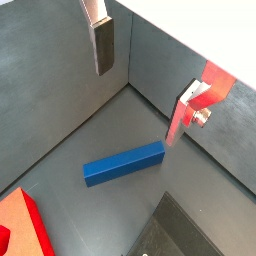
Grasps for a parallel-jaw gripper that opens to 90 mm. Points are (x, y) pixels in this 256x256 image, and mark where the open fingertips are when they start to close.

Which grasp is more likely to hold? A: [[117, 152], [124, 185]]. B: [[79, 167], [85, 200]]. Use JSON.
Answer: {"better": "A", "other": "off_balance"}

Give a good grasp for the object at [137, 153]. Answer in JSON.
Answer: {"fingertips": [[129, 145], [143, 182]]}

